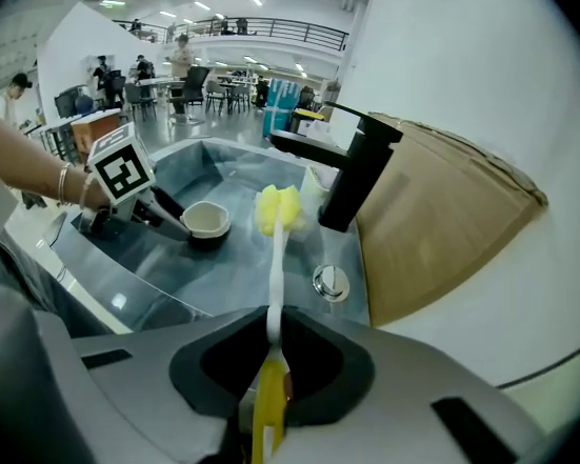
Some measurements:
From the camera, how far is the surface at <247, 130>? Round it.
257 centimetres.
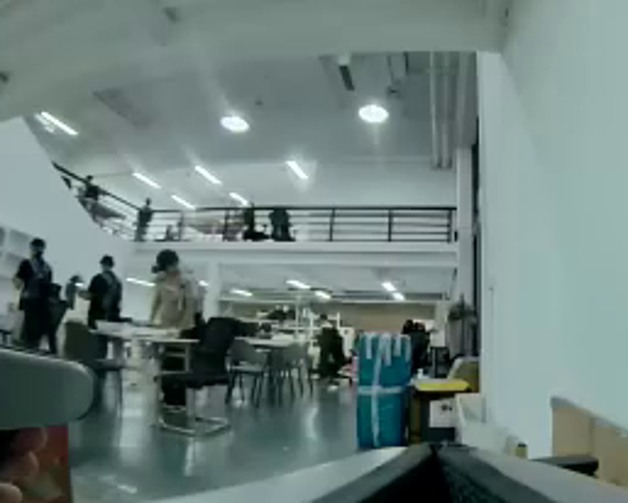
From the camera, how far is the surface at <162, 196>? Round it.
566 centimetres.
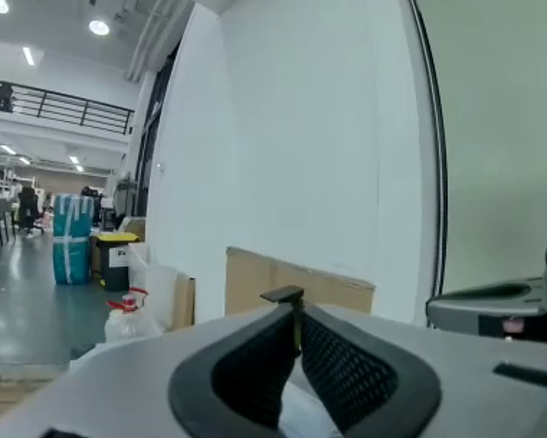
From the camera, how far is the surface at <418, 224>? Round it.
36 centimetres.
